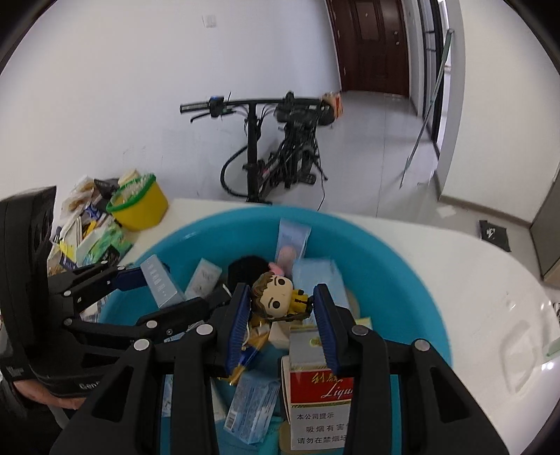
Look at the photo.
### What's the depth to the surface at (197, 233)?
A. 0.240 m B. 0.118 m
A

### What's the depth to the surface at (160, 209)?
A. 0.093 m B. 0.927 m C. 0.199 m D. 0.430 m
D

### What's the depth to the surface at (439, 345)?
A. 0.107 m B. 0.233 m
A

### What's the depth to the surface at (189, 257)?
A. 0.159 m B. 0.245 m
B

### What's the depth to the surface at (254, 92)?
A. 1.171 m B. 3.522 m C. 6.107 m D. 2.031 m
A

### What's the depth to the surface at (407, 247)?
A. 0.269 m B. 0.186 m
A

